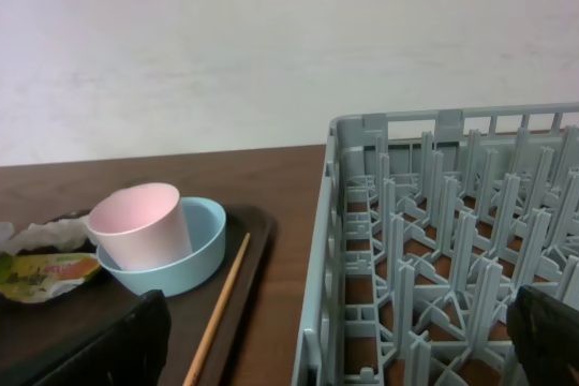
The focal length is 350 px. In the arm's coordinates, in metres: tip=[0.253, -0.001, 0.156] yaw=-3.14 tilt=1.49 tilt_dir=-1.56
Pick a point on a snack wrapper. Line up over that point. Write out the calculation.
Snack wrapper: pixel (42, 271)
Spot straight below the gripper: below the image
Gap right in the image ~ -0.306 m
Gap up in the image ~ 0.192 m
Image right, in the arm's axes = (cos(yaw), sin(yaw)) = (cos(-3.14), sin(-3.14)) = (-1.000, -0.002)
Image up, in the arm's axes = (-sin(yaw), cos(yaw)) = (0.002, -1.000)
Move = gap right * image right + gap up * image up = -0.306 * (-1.000, -0.002) + 0.192 * (0.002, -1.000) = (0.306, -0.191) m
New position = tip + move = (0.253, -0.001) + (0.306, -0.191) = (0.559, -0.192) m
Distance to move = sqrt(0.306**2 + (-0.191)**2) = 0.361 m
Lined up before moving (within 0.02 m)? 0.361 >= 0.02, so no
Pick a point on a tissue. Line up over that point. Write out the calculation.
Tissue: pixel (25, 236)
Spot straight below the gripper: below the image
Gap right in the image ~ -0.355 m
Gap up in the image ~ 0.240 m
Image right, in the arm's axes = (cos(yaw), sin(yaw)) = (cos(-3.14), sin(-3.14)) = (-1.000, -0.002)
Image up, in the arm's axes = (-sin(yaw), cos(yaw)) = (0.002, -1.000)
Move = gap right * image right + gap up * image up = -0.355 * (-1.000, -0.002) + 0.240 * (0.002, -1.000) = (0.355, -0.239) m
New position = tip + move = (0.253, -0.001) + (0.355, -0.239) = (0.608, -0.240) m
Distance to move = sqrt(0.355**2 + (-0.239)**2) = 0.428 m
Lined up before moving (within 0.02 m)? 0.428 >= 0.02, so no
